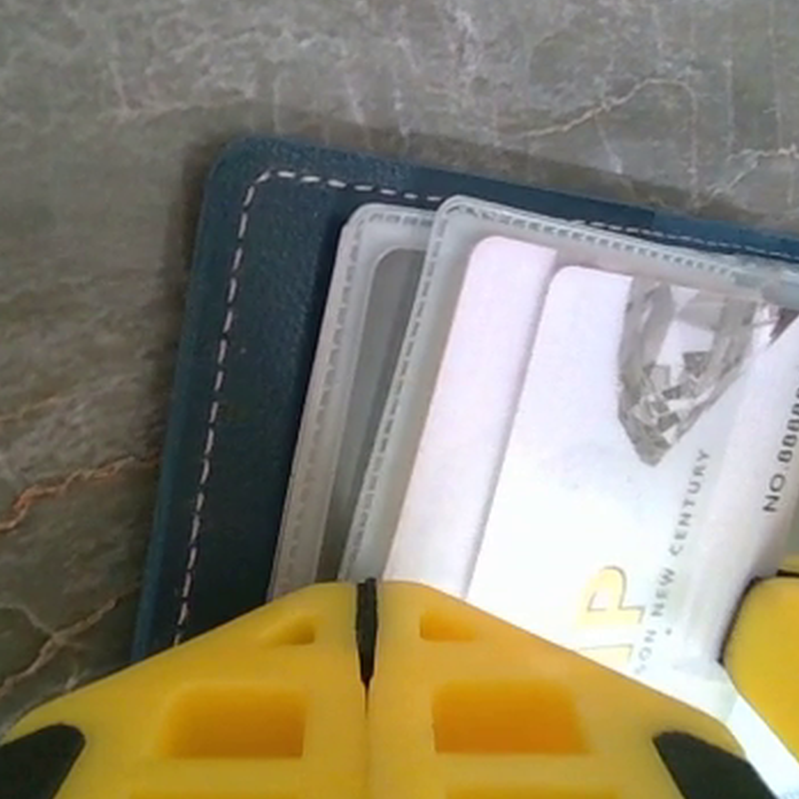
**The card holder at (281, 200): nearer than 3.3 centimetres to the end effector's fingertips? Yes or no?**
no

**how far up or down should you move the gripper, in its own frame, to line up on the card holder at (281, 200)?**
up 4.3 centimetres

